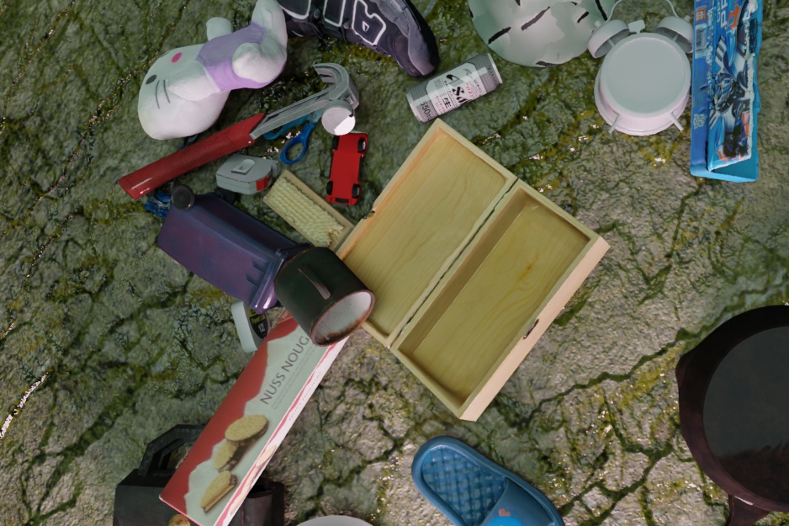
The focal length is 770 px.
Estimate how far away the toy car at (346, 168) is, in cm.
92.2
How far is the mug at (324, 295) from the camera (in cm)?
84.5
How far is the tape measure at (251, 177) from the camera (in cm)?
92.5
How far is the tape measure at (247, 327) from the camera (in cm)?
92.0
